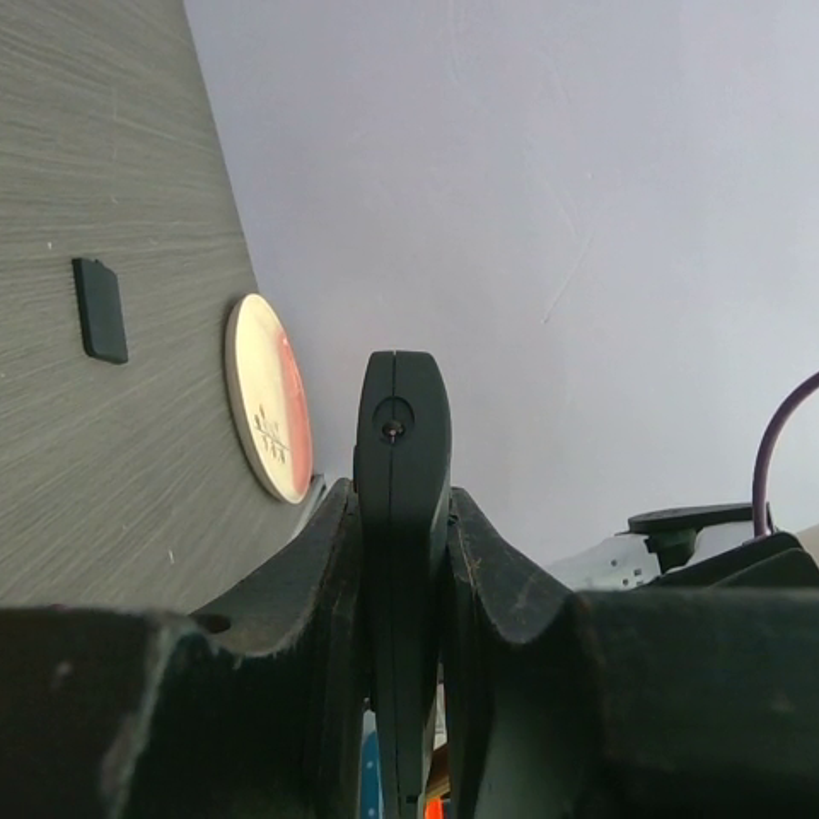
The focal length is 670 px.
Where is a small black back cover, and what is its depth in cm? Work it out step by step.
Position in the image: (96, 282)
Edges: (93, 259), (107, 360)
Size in pixels = sqrt((107 - 93)^2 + (360 - 259)^2) = 102 px
Actual size ≈ 5.9 cm
Depth = focal length * actual size / size in pixels = 670 * 5.9 / 102 = 38.8 cm
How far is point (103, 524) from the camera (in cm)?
35.0
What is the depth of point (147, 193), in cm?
48.9
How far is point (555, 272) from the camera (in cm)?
75.6
